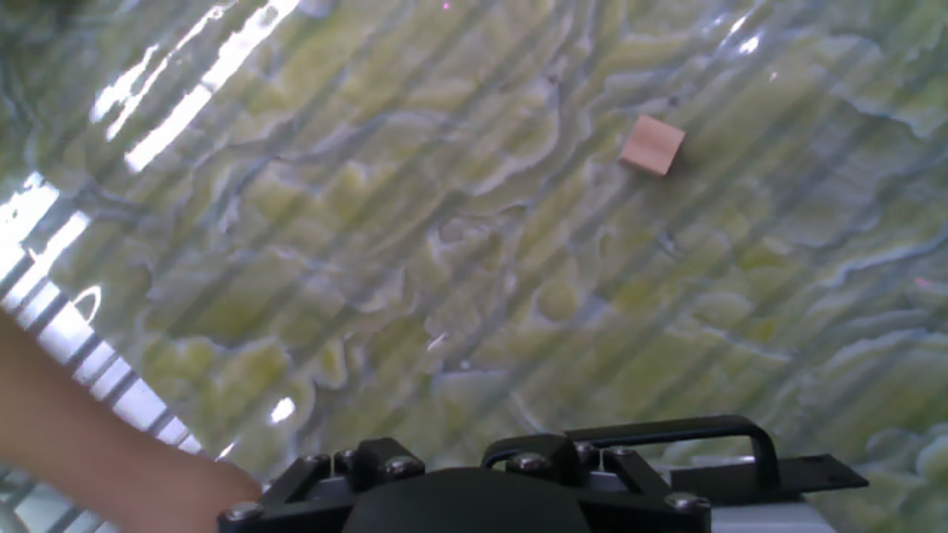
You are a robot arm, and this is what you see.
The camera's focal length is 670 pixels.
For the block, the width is 3.1 centimeters.
